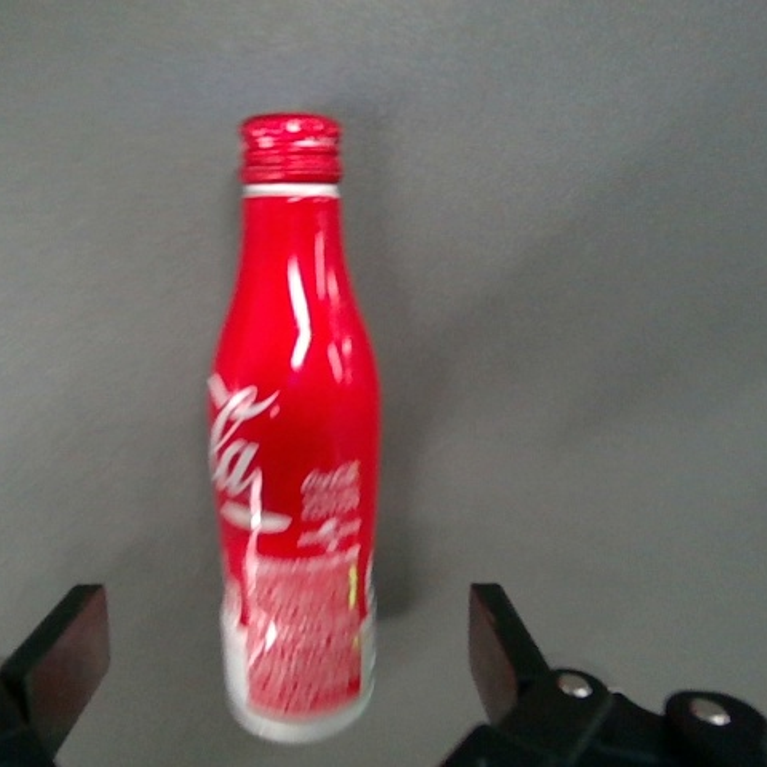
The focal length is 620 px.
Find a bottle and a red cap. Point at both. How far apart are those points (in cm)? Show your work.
Bottle: at (293, 379), depth ≈ 15.0 cm
Red cap: at (286, 147), depth ≈ 14.9 cm
Gap across the image ≈ 5.6 cm
Depth gap = 15.0 − 14.9 = 0.1 cm
Distance = √(gap across the image² + depth gap²) = √(5.6² + 0.1²) = 5.6 cm
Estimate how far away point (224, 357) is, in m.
0.159
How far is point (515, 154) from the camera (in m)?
0.191
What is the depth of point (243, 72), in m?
0.177
